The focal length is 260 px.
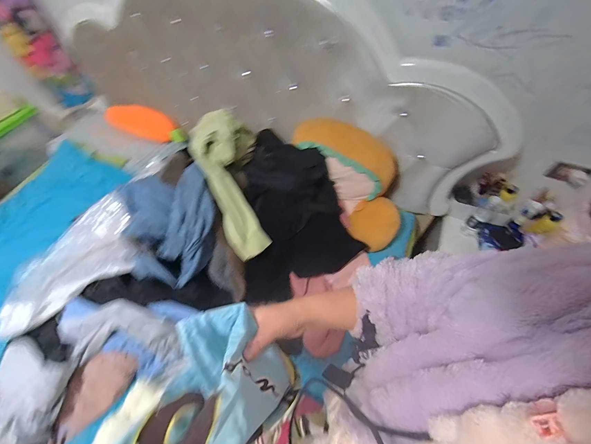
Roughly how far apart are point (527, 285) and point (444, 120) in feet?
2.704

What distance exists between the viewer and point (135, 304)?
0.755 metres

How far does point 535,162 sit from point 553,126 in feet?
0.633

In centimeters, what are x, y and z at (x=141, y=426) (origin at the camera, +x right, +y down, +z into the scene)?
(-15.8, 21.1, 27.2)

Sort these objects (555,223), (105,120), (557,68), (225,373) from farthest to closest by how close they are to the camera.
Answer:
(105,120) > (555,223) > (557,68) > (225,373)

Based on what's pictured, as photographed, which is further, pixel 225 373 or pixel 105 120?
pixel 105 120

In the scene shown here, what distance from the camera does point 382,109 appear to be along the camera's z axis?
0.891 meters

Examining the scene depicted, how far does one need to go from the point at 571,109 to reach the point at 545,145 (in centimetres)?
12.4

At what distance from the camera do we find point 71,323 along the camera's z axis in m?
0.740

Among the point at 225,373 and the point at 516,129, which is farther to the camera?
the point at 516,129

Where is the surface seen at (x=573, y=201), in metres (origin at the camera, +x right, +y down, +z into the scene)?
(0.959, -0.071, 0.910)

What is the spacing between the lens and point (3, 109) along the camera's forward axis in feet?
4.280

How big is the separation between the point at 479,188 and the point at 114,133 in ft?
5.867

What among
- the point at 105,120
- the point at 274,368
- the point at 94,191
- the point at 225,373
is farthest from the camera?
the point at 105,120

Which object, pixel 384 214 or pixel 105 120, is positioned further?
pixel 105 120

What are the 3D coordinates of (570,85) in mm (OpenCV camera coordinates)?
(777, -386, 746)

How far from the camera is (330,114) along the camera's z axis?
970 mm

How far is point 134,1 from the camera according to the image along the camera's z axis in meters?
1.004

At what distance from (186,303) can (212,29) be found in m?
0.974

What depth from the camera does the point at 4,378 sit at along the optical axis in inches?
26.89

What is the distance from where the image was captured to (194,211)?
2.402ft

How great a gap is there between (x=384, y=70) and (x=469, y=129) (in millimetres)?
324

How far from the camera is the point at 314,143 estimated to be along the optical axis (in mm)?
932
